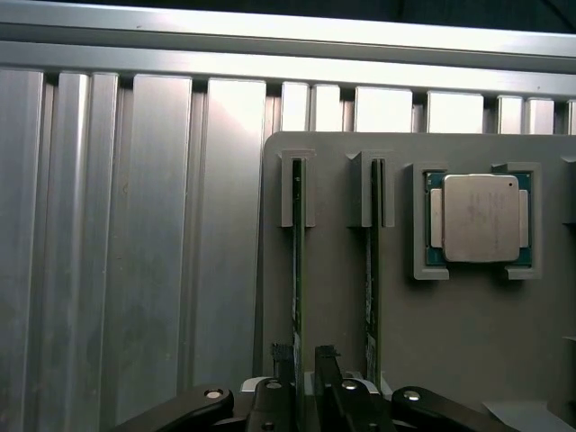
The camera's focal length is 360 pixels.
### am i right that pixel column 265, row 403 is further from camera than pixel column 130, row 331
no

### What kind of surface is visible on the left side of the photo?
It is a ridged, silvery metal surface with long parallel grooves.

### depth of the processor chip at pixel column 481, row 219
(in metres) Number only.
0.170

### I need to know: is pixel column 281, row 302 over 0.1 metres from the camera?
yes

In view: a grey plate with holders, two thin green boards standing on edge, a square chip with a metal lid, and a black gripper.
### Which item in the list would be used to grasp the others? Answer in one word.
Gripper

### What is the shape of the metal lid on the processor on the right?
Roughly square with rounded corners

